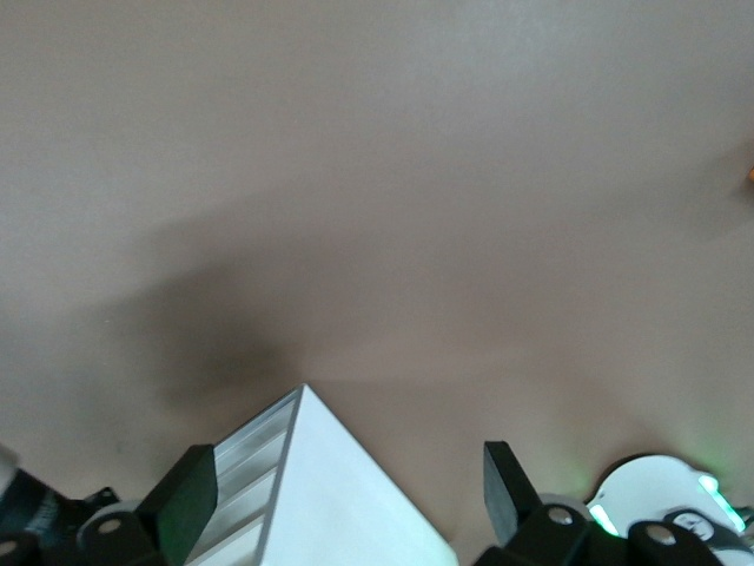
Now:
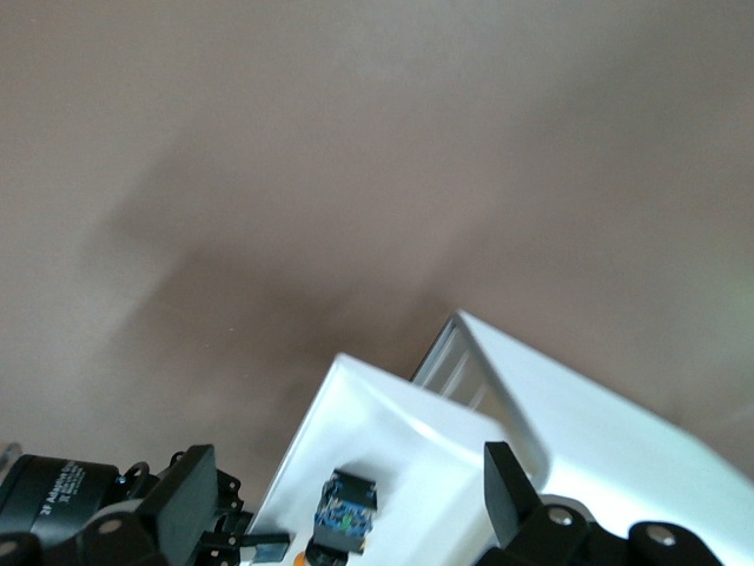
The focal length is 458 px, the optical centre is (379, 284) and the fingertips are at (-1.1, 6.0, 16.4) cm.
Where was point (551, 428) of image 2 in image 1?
[286, 533]
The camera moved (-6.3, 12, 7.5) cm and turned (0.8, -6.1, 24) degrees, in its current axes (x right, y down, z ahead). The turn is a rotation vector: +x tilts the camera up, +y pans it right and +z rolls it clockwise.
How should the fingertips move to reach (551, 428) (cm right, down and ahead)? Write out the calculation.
Match in image 1: (286, 533)
Lens distortion: small
Corrected for the turn = (286, 533) rotated by (-0.8, 6.1, -24) degrees = (444, 547)
Disparity in y = 547 - 428 = 119 px
Pixels from centre = 547 - 284 = 263 px
Depth = (focal length * move down - pixels from centre * move ahead) / disparity = (458 * 12 - 263 * 7.5) / 119 = (5496 - 1972.5) / 119 = 3523.5 / 119 = 29.6 cm
Right of the camera: about 11.3 cm
Down from the camera: about 9.4 cm
From the fingertips = (right, down, depth) - fingertips = (11.3, 9.4, 29.6) - (-1.1, 6.0, 16.4) = (12.4, 3.4, 13.2) cm
If I closed now, would that point be between the fingertips? no
